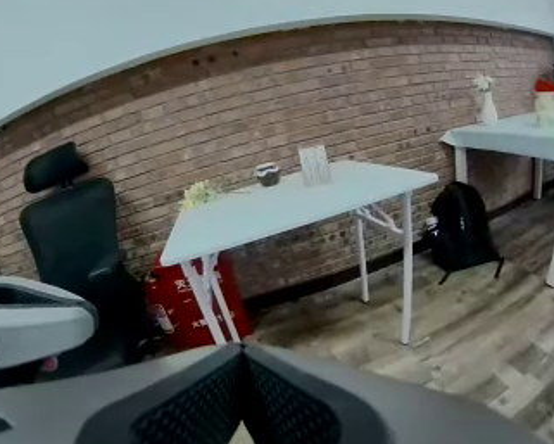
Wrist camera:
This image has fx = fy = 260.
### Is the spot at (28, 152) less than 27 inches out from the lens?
no

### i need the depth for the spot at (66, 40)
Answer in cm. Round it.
around 79 centimetres

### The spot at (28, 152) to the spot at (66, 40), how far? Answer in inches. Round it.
around 23 inches

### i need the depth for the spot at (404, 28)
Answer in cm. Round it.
around 123 centimetres

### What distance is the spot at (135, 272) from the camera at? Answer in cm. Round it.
around 127 centimetres

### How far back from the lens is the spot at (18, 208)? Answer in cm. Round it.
around 102 centimetres

